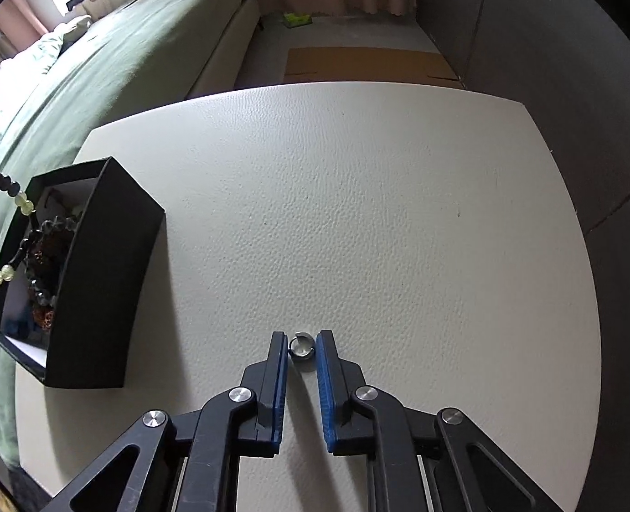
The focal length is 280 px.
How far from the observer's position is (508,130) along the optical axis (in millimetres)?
170

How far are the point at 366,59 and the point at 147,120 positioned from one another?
1027mm

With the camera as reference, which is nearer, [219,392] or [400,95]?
[219,392]

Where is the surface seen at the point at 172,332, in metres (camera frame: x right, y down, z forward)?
(-0.079, 0.042, 0.138)

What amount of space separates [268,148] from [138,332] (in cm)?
14.5

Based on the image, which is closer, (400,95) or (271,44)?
(400,95)

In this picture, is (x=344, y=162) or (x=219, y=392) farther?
(x=344, y=162)

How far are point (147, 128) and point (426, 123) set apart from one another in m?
0.23

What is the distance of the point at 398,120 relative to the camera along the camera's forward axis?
179 mm

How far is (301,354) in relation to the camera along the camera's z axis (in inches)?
5.03

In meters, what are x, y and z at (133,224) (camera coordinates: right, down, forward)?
(-0.101, -0.019, 0.134)

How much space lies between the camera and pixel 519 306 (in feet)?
0.41

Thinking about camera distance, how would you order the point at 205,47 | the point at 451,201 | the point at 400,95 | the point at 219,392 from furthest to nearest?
the point at 205,47 → the point at 400,95 → the point at 451,201 → the point at 219,392

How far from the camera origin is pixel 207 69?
52.9 centimetres

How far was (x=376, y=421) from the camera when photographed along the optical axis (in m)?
0.06

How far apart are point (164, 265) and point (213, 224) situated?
39mm

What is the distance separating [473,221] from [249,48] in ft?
4.49

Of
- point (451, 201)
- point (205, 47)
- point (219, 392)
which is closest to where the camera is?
point (219, 392)

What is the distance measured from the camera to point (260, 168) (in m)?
0.17

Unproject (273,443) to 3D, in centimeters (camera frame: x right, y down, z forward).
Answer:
(-1.0, 4.9, 6.1)

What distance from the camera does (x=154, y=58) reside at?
0.33 metres

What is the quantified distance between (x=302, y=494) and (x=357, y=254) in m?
0.13

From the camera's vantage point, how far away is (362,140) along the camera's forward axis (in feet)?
0.57
